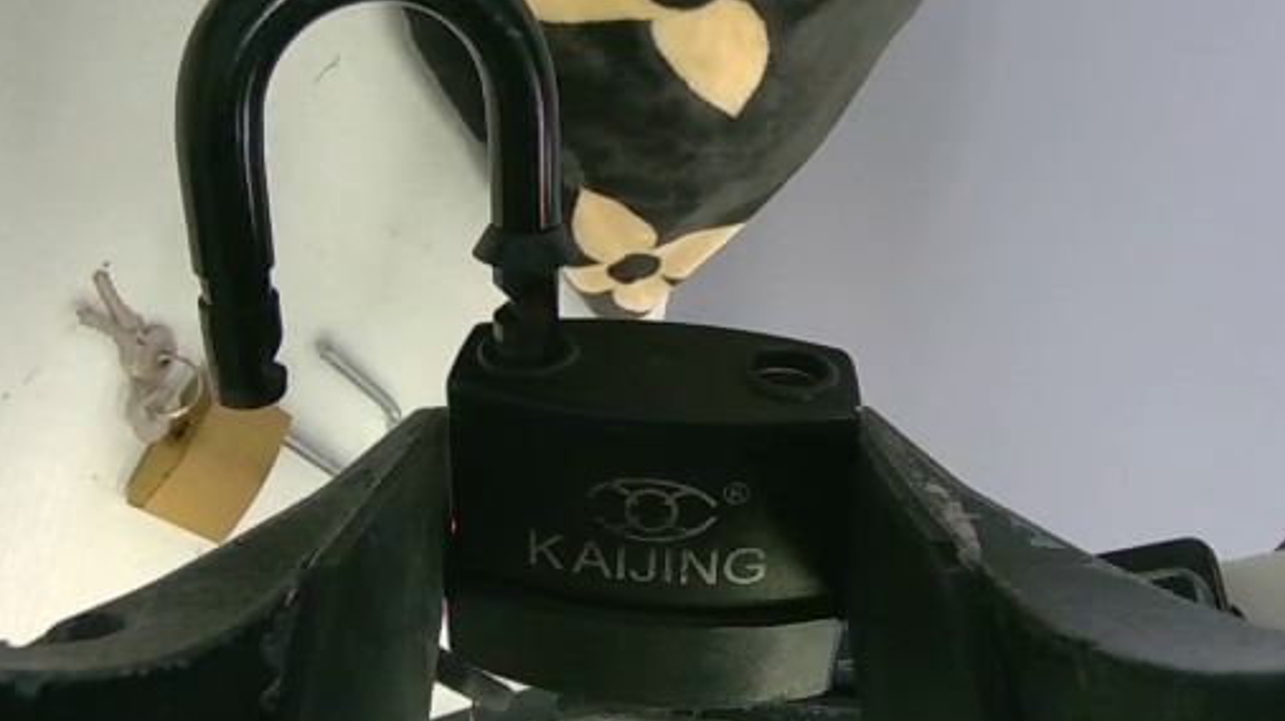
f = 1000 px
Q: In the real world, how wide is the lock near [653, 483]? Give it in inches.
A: 2.0
